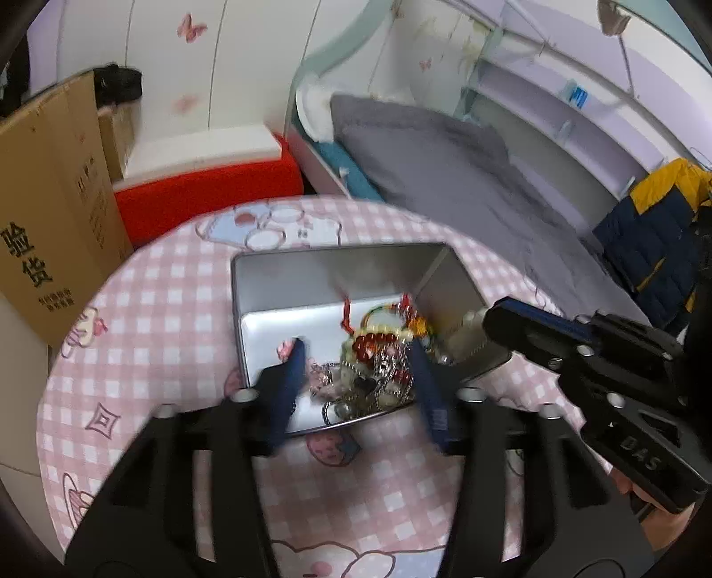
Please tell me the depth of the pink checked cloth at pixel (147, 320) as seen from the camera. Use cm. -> 15.2cm
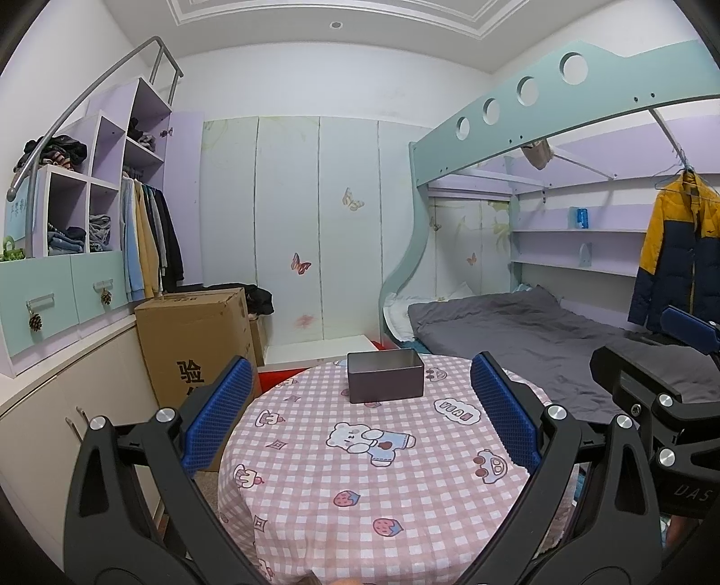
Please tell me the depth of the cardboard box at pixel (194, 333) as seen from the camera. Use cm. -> 87.8cm
